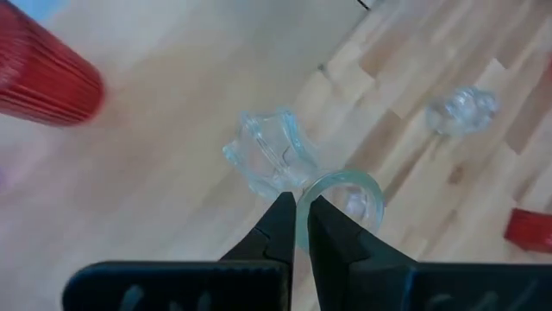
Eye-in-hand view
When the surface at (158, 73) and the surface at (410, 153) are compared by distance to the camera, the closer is the surface at (158, 73).
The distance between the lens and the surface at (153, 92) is twenty-three centimetres.
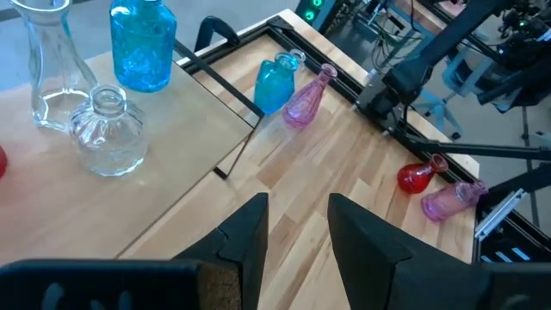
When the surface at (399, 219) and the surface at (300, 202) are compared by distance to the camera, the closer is the surface at (300, 202).
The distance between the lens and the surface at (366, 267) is seven centimetres.
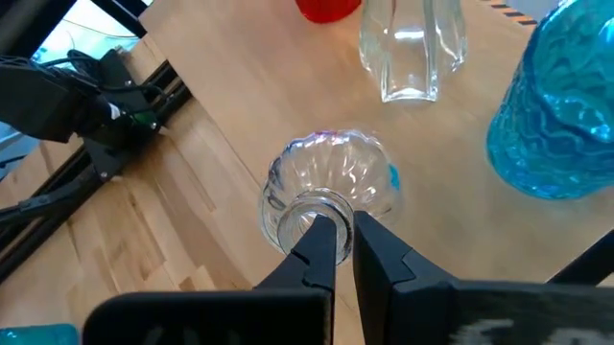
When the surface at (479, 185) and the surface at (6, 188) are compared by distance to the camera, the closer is the surface at (479, 185).
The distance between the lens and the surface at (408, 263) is seven centimetres.
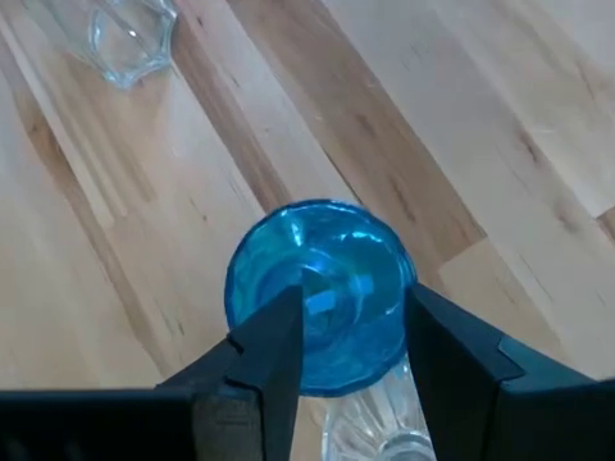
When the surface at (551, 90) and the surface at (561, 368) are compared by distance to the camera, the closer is the surface at (561, 368).
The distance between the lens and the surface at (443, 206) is twenty-one centimetres.
